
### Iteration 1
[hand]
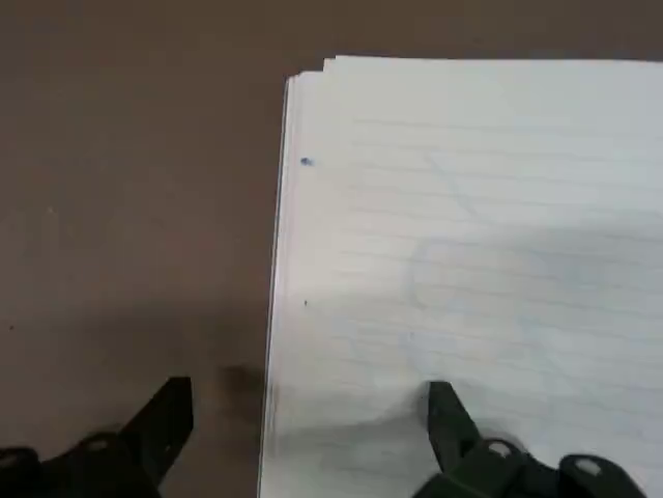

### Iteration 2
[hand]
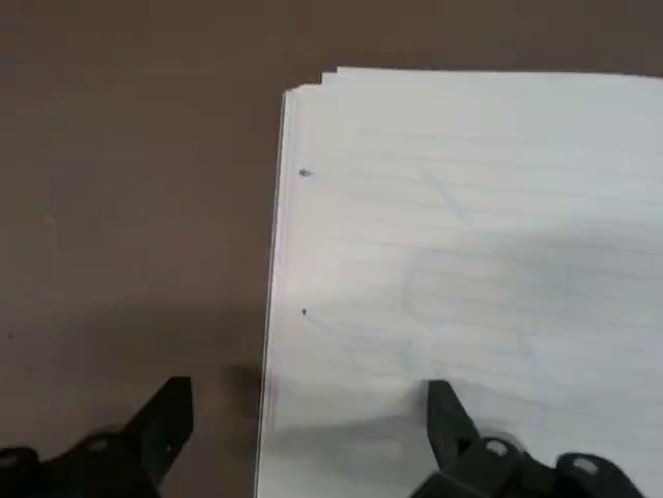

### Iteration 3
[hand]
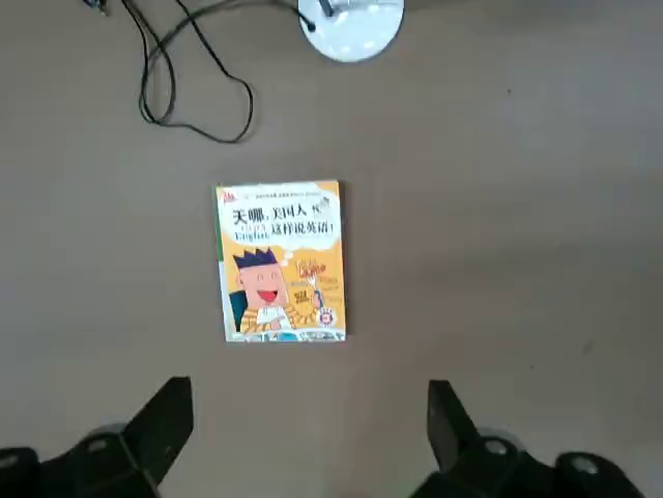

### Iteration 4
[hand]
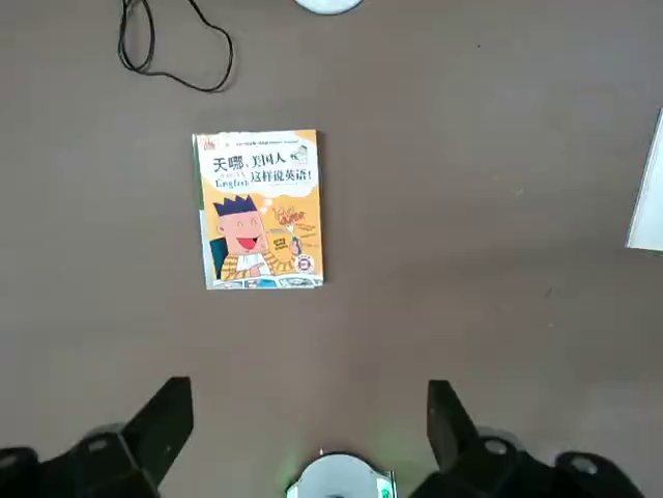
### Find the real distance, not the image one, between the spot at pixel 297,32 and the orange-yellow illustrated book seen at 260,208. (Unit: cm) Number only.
25.5

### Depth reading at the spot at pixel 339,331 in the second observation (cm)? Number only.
15.3

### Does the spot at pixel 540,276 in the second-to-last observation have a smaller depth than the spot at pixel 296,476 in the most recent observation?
Yes.

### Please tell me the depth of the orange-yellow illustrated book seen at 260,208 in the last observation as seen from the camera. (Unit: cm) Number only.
59.4

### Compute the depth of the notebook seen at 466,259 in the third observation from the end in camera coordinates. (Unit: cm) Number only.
14.6

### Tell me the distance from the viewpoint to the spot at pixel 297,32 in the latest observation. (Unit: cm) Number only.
56.8

